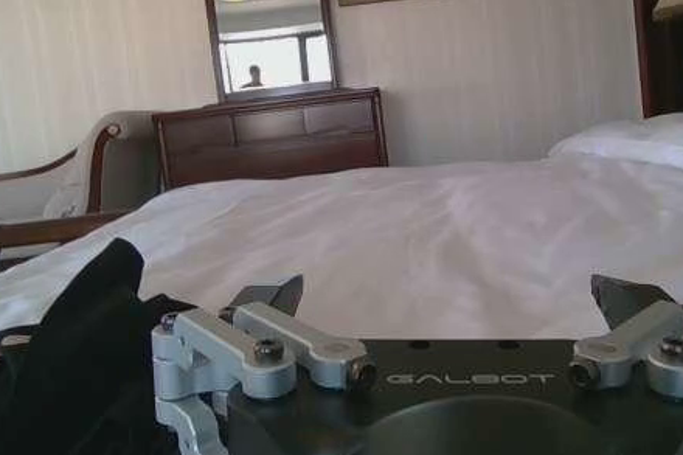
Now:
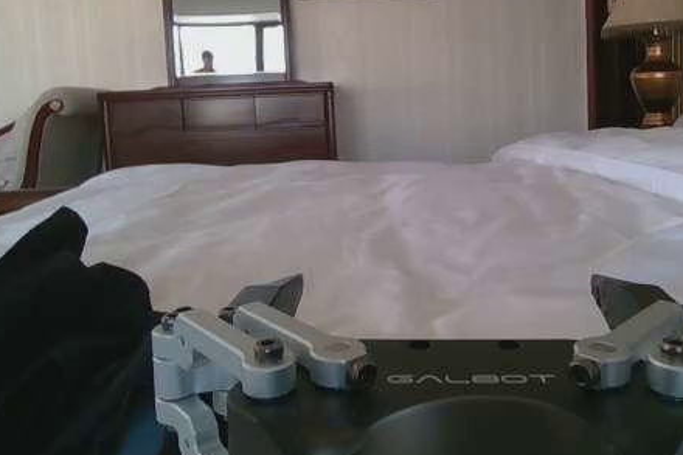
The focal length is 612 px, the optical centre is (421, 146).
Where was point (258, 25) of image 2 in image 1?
[301, 36]
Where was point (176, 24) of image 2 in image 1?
[221, 41]
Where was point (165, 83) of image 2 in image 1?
[215, 100]
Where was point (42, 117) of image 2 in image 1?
[102, 142]
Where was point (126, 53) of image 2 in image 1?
[176, 74]
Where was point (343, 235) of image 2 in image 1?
[408, 247]
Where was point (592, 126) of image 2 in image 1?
[648, 114]
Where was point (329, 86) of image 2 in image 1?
[376, 91]
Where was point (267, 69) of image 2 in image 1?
[313, 79]
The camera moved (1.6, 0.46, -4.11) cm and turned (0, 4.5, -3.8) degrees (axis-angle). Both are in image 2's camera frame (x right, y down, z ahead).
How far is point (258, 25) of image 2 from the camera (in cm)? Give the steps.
Same point in image 1: (301, 36)
Lens distortion: small
Corrected for the turn = (301, 36) rotated by (0, -4.5, 3.8) degrees = (258, 25)
Shift in x = 258 - 258 = 0 px, too small to triangulate
Depth ≈ 346.1 cm
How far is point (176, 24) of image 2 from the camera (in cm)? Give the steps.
Same point in image 1: (221, 41)
Lens distortion: small
Corrected for the turn = (221, 41) rotated by (0, -4.5, 3.8) degrees = (174, 23)
Shift in x = 174 - 176 = -2 px, too small to triangulate
Depth ≈ 339.9 cm
